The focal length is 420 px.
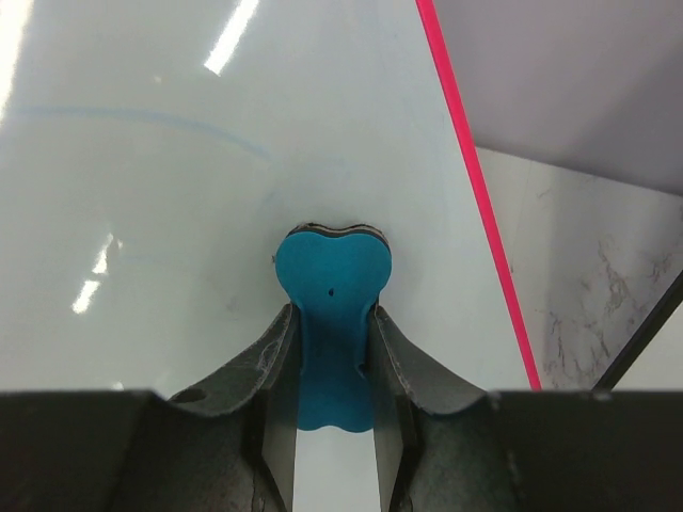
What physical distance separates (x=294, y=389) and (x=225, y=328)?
2.28 inches

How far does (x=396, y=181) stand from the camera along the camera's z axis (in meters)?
0.15

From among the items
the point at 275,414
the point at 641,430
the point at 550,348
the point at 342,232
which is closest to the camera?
the point at 641,430

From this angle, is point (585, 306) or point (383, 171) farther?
point (585, 306)

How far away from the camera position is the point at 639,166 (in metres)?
0.29

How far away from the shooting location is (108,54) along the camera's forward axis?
0.13 meters

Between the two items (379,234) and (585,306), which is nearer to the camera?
(379,234)

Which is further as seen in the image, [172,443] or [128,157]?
[128,157]

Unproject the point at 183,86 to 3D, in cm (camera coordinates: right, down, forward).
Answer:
(-5.3, -5.7, 14.0)

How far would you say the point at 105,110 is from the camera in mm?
140

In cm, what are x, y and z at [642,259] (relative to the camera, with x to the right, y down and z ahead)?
(21.1, 0.2, 28.7)

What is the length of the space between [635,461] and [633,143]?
317 mm

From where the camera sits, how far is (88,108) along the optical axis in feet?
0.45

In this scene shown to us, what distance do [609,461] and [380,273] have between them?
0.10 meters

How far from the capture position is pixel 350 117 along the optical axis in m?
0.15

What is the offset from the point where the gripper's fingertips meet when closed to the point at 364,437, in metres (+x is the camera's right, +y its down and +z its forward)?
(0.011, 0.048, 0.009)

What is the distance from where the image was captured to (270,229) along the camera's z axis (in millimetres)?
154

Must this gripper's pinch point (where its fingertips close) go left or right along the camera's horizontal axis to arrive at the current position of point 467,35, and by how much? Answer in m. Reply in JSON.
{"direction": "right", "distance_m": 0.078}

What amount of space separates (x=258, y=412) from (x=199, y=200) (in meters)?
0.10

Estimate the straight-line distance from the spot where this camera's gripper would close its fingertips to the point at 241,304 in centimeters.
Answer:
3.6

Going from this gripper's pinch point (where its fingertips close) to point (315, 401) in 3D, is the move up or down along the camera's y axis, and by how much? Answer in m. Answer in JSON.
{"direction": "down", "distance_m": 0.027}

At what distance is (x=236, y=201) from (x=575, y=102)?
9.13 inches

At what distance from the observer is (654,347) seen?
0.634 feet

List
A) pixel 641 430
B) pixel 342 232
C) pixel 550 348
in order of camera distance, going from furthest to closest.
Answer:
pixel 550 348
pixel 342 232
pixel 641 430

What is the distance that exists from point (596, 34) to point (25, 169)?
269 mm

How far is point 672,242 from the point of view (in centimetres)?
29.0

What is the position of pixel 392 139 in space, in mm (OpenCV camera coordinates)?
(19, -42, 147)
